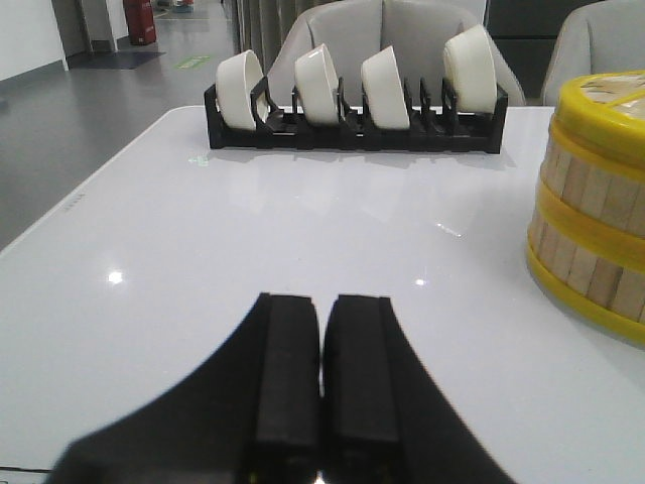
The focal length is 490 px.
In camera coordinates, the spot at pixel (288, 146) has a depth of 0.695 m.
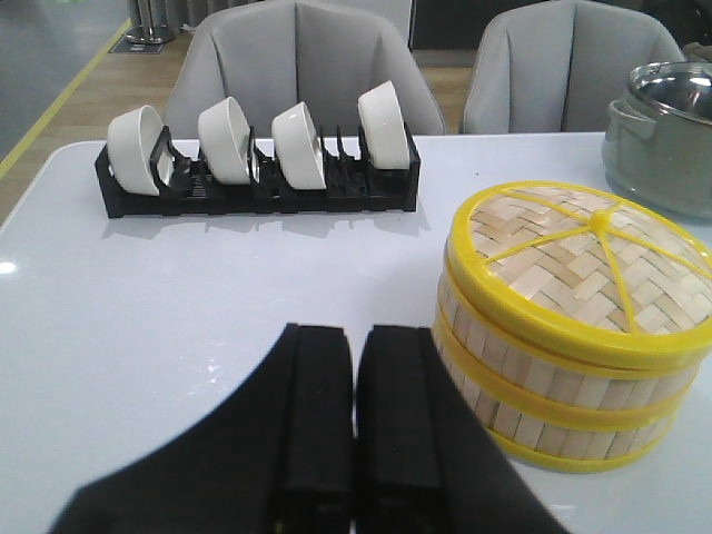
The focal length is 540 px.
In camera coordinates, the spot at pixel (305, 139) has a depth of 0.668 m.
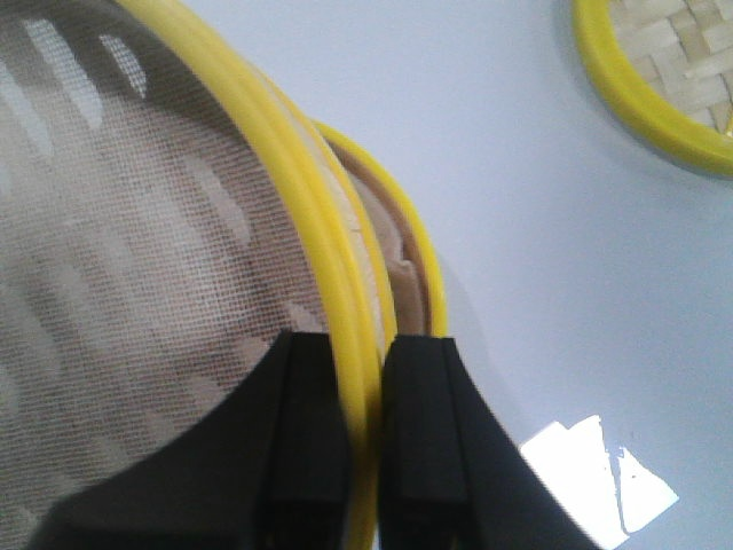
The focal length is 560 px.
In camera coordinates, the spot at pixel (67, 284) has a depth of 0.154 m.
